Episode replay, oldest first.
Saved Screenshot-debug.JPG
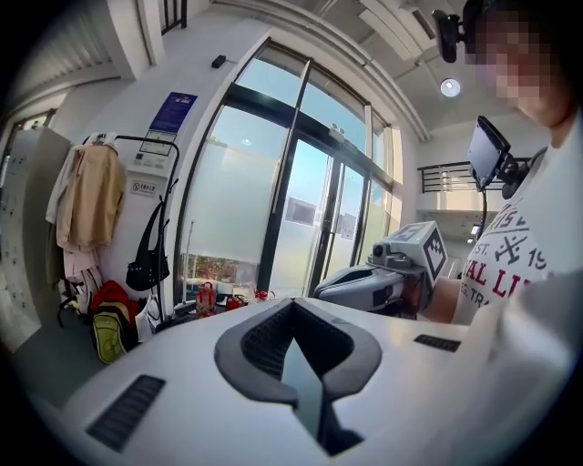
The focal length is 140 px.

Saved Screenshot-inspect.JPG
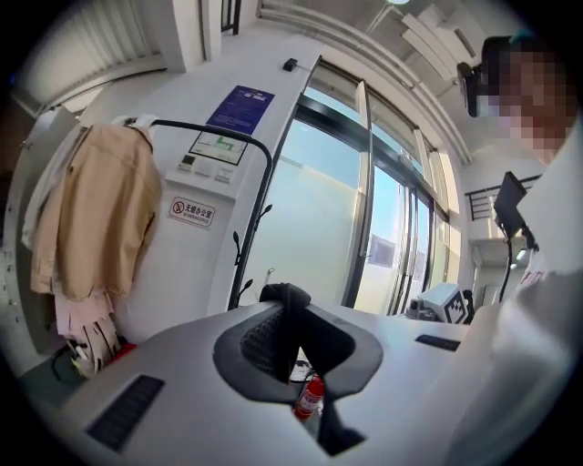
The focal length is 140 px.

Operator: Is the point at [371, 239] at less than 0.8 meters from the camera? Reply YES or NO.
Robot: NO.
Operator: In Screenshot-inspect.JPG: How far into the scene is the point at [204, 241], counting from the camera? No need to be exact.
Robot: 0.6 meters.
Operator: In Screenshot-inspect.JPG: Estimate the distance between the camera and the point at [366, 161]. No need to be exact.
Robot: 1.3 meters.
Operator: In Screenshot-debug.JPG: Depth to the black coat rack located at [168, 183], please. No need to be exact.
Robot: 0.7 meters.
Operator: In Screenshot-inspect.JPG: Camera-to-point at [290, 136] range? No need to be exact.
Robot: 1.2 meters.
